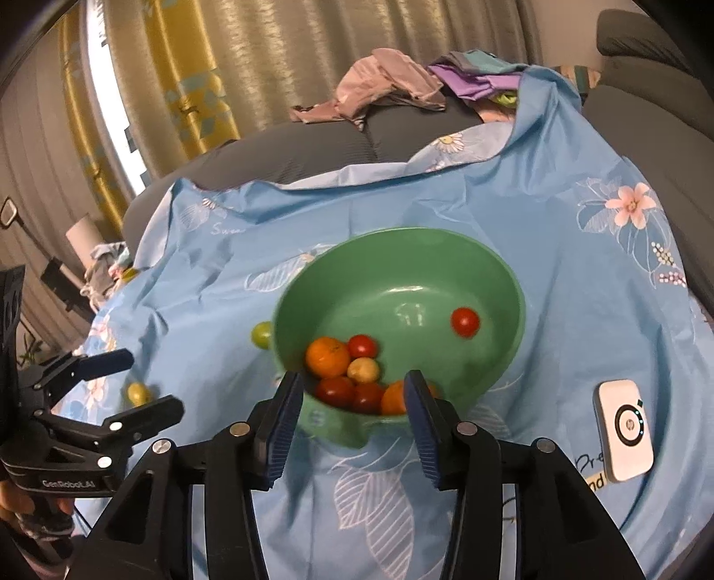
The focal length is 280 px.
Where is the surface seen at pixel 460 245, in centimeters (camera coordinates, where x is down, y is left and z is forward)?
(-5.8, -10.2, 24.7)

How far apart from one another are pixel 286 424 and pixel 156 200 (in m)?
0.780

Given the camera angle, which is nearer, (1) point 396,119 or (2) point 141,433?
(2) point 141,433

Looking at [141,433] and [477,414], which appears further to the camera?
[477,414]

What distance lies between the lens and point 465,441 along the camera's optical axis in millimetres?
69

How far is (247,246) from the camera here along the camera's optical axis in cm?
50.6

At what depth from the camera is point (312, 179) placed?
1.810 feet

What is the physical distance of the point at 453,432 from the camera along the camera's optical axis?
0.075 m

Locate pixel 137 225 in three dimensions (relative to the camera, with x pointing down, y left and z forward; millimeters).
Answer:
(-233, 630, 586)

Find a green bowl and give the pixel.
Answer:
(402, 268)

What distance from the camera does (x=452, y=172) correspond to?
1.628ft

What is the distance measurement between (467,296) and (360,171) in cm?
40.4

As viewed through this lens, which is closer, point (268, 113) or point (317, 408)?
point (317, 408)

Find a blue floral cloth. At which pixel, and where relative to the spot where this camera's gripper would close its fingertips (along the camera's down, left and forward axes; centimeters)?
(558,277), offset (-7.4, -25.9, 15.2)

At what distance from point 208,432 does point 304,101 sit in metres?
1.061

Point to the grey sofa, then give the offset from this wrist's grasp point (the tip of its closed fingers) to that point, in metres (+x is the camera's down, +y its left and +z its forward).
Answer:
(313, 152), offset (-0.383, 0.097, 0.416)

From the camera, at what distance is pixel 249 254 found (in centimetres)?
47.8

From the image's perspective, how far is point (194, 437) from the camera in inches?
9.28

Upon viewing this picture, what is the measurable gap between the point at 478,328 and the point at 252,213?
529 millimetres

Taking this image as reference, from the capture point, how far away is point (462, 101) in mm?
486
